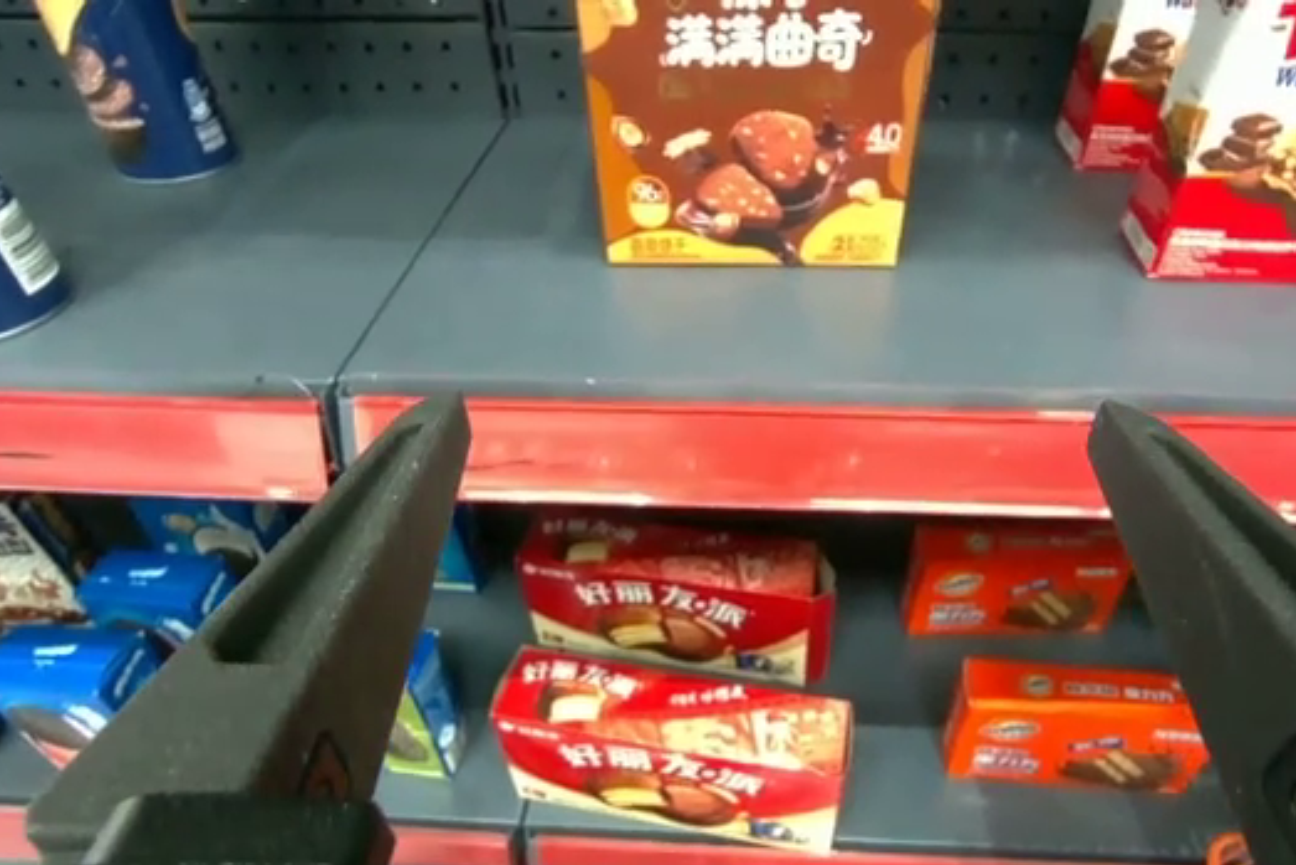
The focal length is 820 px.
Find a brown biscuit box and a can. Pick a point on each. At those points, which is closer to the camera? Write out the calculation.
Brown biscuit box: pixel (757, 95), depth ≈ 31.9 cm
Can: pixel (122, 38), depth ≈ 40.1 cm
Comparison: 31.9 < 40.1
Answer: brown biscuit box
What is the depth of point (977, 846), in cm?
57.4
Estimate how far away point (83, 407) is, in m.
0.31
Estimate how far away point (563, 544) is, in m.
0.64
